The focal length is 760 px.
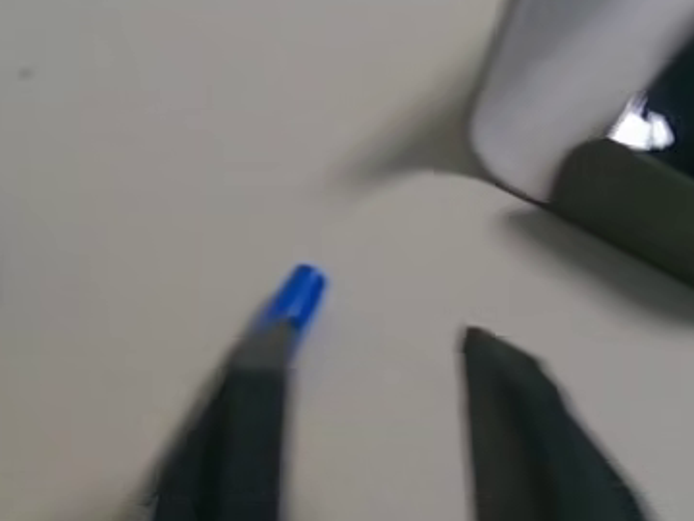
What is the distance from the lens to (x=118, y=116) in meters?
0.22

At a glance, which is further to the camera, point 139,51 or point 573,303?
point 139,51

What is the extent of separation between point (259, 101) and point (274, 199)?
4.0 cm

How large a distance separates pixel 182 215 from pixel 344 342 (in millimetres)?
58

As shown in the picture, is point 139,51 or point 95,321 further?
point 139,51

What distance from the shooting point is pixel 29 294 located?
18.5cm

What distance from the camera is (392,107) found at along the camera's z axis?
0.23 metres

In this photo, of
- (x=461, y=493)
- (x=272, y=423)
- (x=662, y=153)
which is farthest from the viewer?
(x=662, y=153)

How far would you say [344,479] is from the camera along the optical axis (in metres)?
0.16

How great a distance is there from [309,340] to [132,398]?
1.67 inches

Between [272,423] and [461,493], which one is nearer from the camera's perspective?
[272,423]

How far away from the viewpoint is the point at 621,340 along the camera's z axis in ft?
0.59

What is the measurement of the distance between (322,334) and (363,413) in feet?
0.07

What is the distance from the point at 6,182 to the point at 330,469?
0.12 meters

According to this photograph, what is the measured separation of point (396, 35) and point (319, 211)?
0.08 metres

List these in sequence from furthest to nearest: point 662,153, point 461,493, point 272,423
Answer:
1. point 662,153
2. point 461,493
3. point 272,423

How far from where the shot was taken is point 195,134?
0.22 meters

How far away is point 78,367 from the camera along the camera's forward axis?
0.564ft

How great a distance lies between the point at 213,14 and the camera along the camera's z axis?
256mm

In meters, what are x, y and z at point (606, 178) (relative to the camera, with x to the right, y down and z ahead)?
(0.067, -0.021, 0.203)

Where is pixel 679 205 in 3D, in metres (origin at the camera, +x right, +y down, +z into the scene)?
(0.082, -0.013, 0.192)

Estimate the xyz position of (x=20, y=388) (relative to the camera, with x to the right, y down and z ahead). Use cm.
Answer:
(-7.5, 2.9, 16.8)

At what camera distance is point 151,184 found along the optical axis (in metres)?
0.21
